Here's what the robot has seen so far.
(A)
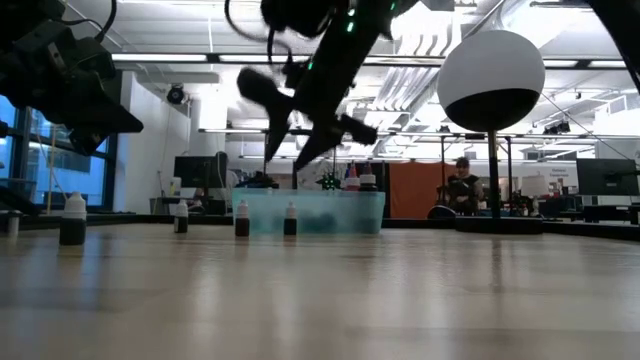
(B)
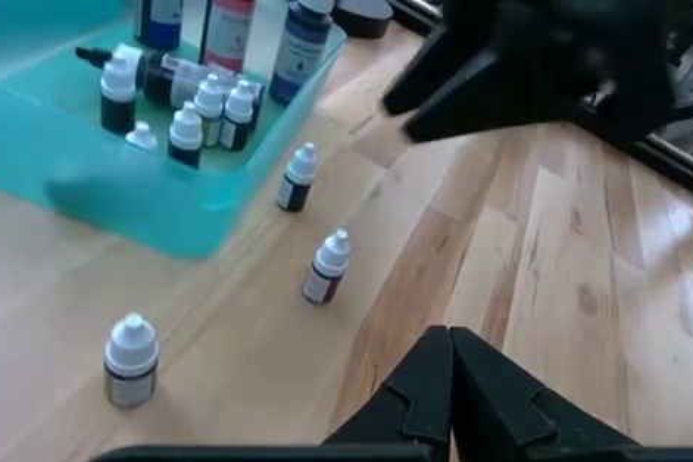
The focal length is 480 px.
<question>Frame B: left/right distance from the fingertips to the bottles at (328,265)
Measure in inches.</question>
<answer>Left: 2.2 inches.</answer>
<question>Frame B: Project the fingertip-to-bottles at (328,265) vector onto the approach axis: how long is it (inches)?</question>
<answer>6.0 inches.</answer>
